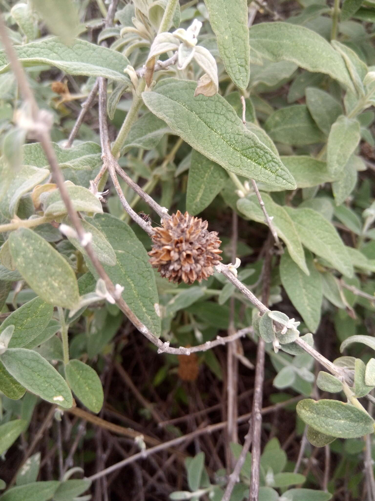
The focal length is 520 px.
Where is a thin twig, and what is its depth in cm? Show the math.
Position in the image: (182, 439)
Edge pixels: (90, 477), (298, 397)
Apparent span = sqrt((298 - 90)^2 + (477 - 397)^2) = 223 px
Physical span ≈ 6.8 cm
Depth = focal length * physical span / apparent span = 520 * 6.8 / 223 = 15.9 cm
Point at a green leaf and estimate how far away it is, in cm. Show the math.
Position in the image: (215, 132)
Edge pixels: (155, 87), (293, 188)
Apparent span = sqrt((293 - 155)^2 + (188 - 87)^2) = 171 px
Physical span ≈ 3.4 cm
Depth = focal length * physical span / apparent span = 520 * 3.4 / 171 = 10.3 cm
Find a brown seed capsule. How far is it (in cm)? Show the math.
Position in the image: (185, 249)
Edge pixels: (154, 228), (213, 271)
Apparent span = sqrt((213 - 154)^2 + (271 - 228)^2) = 73 px
Physical span ≈ 1.4 cm
Depth = focal length * physical span / apparent span = 520 * 1.4 / 73 = 10.0 cm
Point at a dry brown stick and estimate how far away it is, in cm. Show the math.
Position in the image: (231, 362)
Edge pixels: (229, 469), (233, 210)
Apparent span = sqrt((233 - 229)^2 + (469 - 210)^2) = 259 px
Physical span ≈ 7.8 cm
Depth = focal length * physical span / apparent span = 520 * 7.8 / 259 = 15.7 cm
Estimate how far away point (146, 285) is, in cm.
11.1
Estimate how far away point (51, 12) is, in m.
0.076
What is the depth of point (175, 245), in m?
0.099
